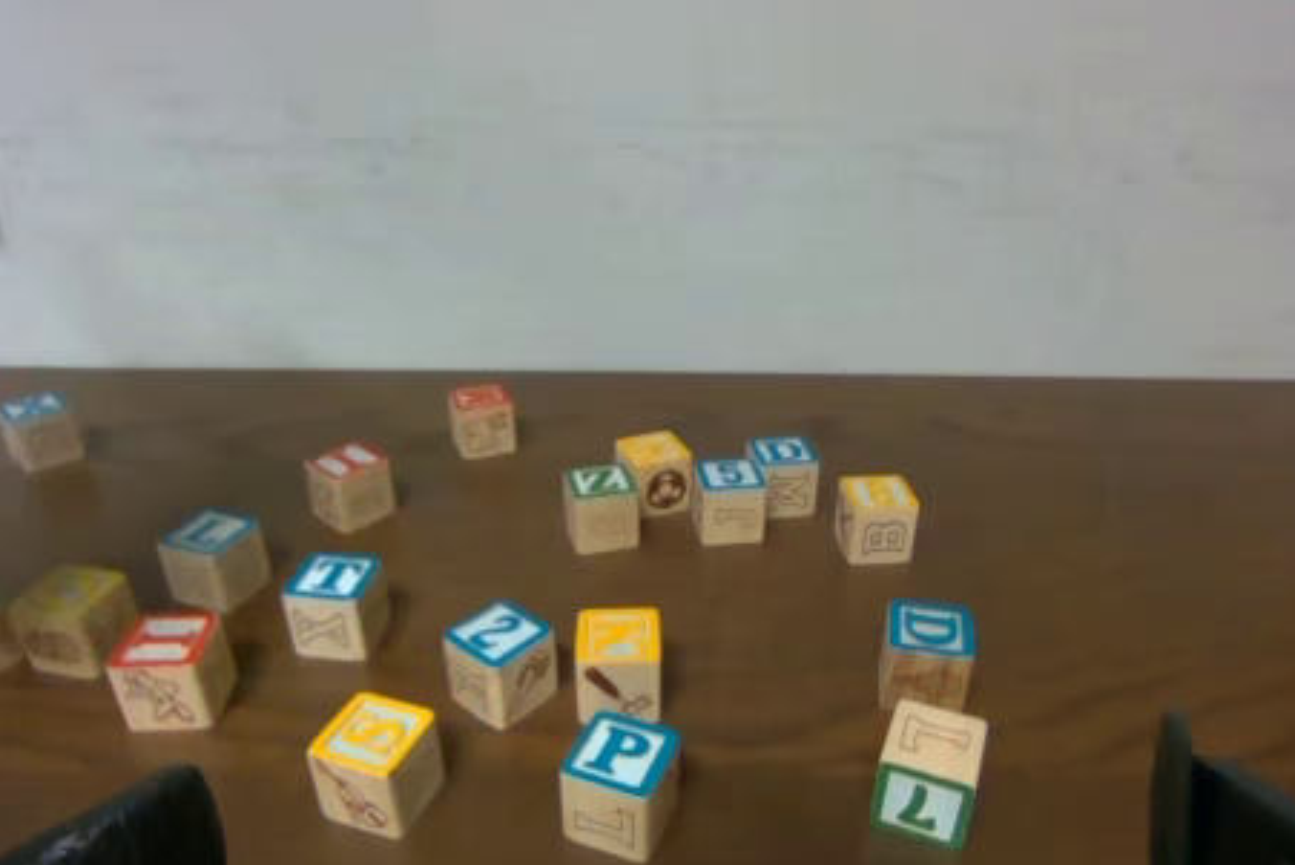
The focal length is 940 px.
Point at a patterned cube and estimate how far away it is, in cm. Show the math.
Pixel: (498, 645)
Opposite edges: (474, 615), (530, 712)
Span in the image = sqrt((530 - 474)^2 + (712 - 615)^2) = 112 px
Real span: about 4.1 cm
Distance = focal length * real span / span in the image = 940 * 4.1 / 112 = 34.4 cm
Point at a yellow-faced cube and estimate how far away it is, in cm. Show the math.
Pixel: (874, 515)
Opposite edges: (877, 475), (877, 561)
Span in the image = 561 - 475 = 86 px
Real span: about 4.0 cm
Distance = focal length * real span / span in the image = 940 * 4.0 / 86 = 43.7 cm
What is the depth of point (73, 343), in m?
0.606
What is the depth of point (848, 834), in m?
0.306
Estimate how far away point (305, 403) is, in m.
0.574
